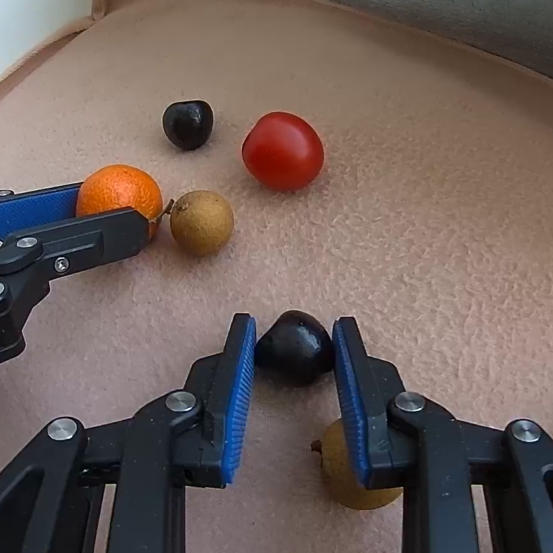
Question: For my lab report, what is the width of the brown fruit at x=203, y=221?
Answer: 0.025m

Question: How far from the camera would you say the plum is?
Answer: 0.177m

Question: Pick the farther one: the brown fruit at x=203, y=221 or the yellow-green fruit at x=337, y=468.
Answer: The brown fruit

